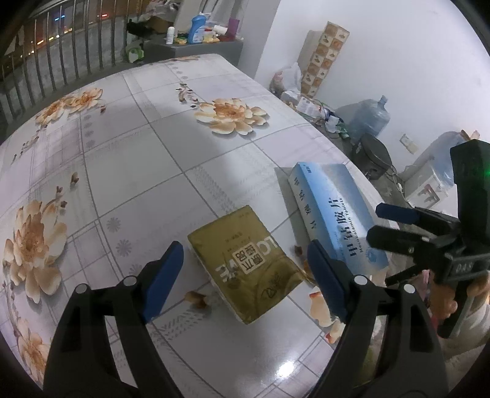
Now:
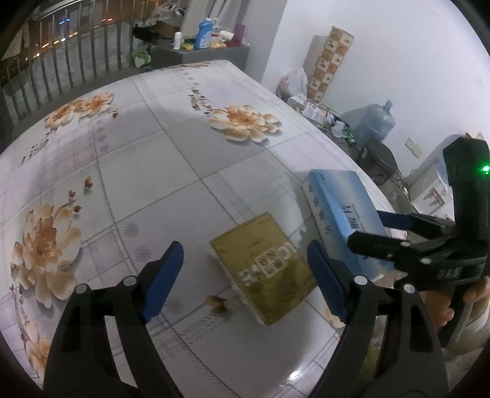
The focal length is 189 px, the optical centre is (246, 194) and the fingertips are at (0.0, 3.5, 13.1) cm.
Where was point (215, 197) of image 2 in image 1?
[197, 190]
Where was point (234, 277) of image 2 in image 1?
[211, 272]
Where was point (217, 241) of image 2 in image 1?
[195, 235]
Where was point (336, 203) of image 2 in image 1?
[322, 197]
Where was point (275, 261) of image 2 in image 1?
[254, 257]
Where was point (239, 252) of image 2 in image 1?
[217, 247]
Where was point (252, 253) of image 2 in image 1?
[230, 248]
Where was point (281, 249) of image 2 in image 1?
[260, 244]
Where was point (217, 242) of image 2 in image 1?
[195, 235]
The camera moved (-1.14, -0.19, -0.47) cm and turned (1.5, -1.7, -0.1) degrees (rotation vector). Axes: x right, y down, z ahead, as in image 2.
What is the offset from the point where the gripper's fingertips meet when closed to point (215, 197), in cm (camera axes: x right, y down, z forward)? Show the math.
In image 1: (197, 190)
Lens distortion: too large to triangulate
Depth ≈ 18.0 cm
Right of the camera = (x - centre x) * depth / focal length = (215 - 246) * 18.0 / 189 = -3.0 cm
Down from the camera = (y - centre y) * depth / focal length = (197 - 194) * 18.0 / 189 = 0.3 cm
From the fingertips = (right, down, depth) - fingertips = (-3.0, 0.3, 18.0) - (0.0, 3.5, 13.1) = (-3.0, -3.2, 4.9) cm
Between the fingers? no
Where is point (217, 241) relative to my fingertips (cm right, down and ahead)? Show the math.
In image 1: (195, 235)
Lens distortion: too large to triangulate
Depth ≈ 12.7 cm
Right of the camera ≈ -2.0 cm
Down from the camera ≈ 3.3 cm
From the fingertips = (right, down, depth) - fingertips = (-2.0, 3.3, 12.7) - (0.0, 3.5, 13.1) = (-2.0, -0.2, -0.4) cm
Between the fingers? yes
